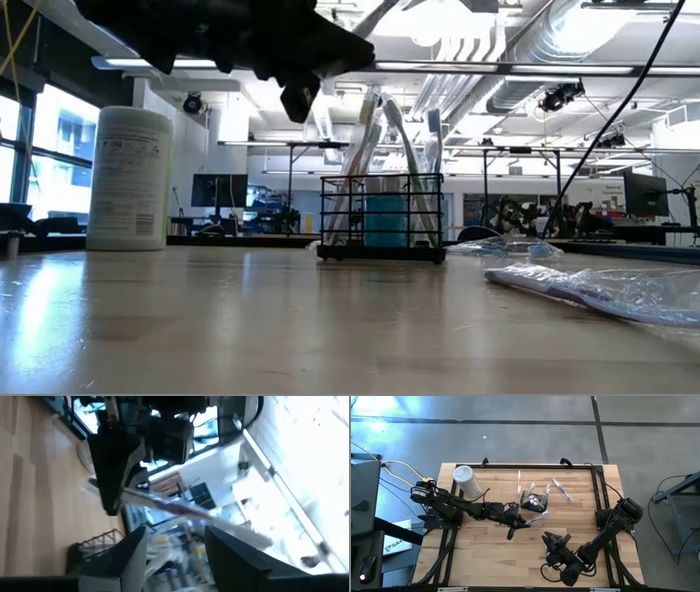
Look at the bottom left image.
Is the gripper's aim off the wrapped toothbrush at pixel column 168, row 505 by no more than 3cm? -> yes
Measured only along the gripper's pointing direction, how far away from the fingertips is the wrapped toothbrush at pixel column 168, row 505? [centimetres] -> 7.3cm forward.
